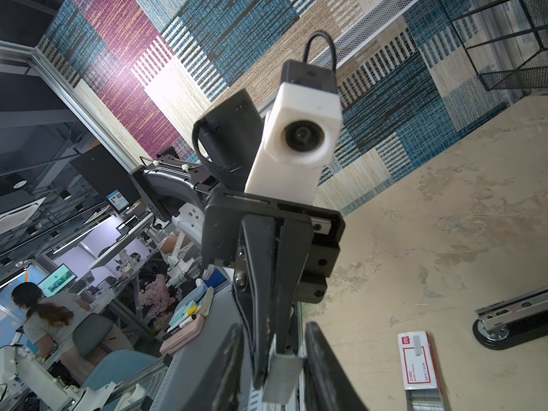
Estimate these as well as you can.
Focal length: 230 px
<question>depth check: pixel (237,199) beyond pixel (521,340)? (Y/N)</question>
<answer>N</answer>
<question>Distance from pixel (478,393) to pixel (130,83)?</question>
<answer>Looks like 948 mm.</answer>
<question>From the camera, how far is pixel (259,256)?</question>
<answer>Looks like 130 mm.</answer>
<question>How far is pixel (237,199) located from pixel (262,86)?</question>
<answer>About 605 mm apart.</answer>
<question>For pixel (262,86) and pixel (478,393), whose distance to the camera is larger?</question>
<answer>Pixel (262,86) lies farther out.</answer>
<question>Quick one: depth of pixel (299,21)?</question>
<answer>608 mm or so.</answer>
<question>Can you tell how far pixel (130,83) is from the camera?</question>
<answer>The camera is 685 mm from pixel (130,83).</answer>
